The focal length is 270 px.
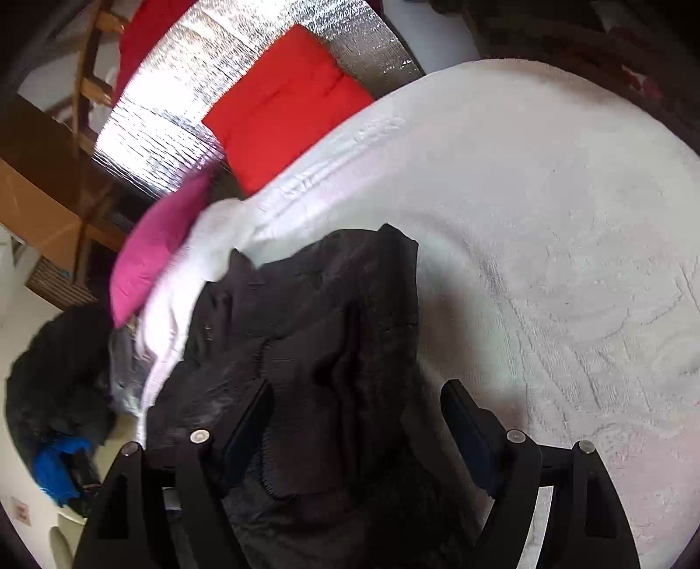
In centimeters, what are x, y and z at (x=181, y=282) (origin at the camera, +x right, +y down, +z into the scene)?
(-37.2, -5.4, 49.3)

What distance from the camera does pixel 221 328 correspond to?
0.289m

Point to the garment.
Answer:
(332,315)

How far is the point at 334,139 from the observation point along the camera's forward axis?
1.345 feet

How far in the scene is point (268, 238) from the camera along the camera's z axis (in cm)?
34.8

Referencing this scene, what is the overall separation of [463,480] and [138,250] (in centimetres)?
68.0

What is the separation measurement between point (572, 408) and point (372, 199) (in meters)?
0.230

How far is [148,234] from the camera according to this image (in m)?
0.462

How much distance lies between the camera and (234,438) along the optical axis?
0.239 ft

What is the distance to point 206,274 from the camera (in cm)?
47.2

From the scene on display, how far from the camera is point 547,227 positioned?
0.131 meters

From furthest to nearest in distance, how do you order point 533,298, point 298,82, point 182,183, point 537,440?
1. point 182,183
2. point 298,82
3. point 533,298
4. point 537,440

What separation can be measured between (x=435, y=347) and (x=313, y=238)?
18.1 cm

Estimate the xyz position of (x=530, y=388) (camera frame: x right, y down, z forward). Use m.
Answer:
(0.087, 0.040, 0.108)

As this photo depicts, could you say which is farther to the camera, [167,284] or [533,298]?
[167,284]

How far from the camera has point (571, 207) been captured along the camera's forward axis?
0.123 metres

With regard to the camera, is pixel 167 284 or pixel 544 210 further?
pixel 167 284

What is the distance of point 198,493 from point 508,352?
142 mm
